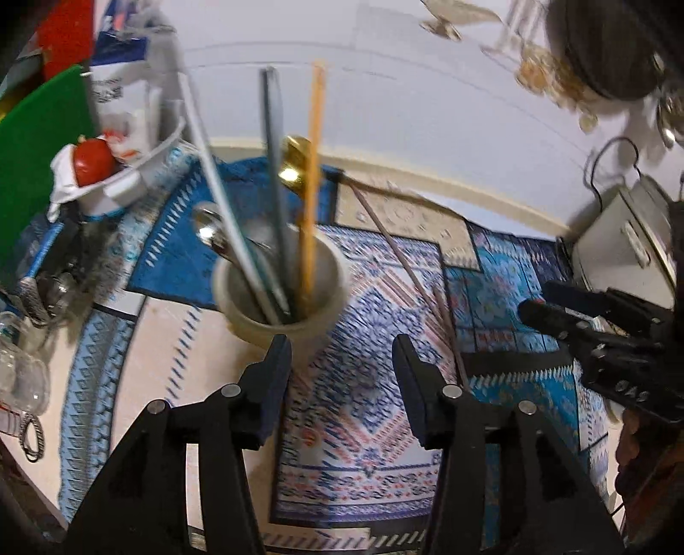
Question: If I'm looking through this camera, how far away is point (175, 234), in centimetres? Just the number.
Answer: 28.2

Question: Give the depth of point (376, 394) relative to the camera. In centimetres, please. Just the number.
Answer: 22.3

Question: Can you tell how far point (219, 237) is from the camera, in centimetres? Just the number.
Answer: 16.6

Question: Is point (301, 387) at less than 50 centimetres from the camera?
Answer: Yes.

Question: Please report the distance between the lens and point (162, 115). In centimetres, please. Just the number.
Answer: 24.3

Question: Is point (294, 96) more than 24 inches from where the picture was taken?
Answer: No.

